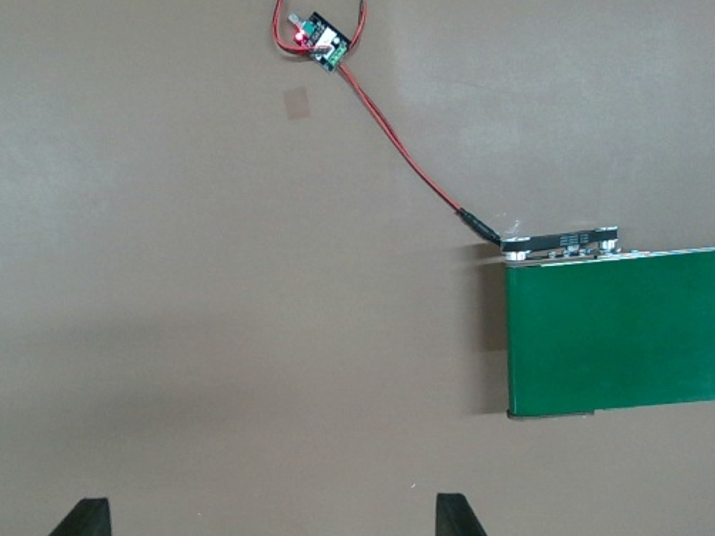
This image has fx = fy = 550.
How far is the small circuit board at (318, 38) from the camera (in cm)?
53.4
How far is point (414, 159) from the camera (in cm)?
56.4
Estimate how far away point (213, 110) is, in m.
0.558
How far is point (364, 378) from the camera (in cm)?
60.5
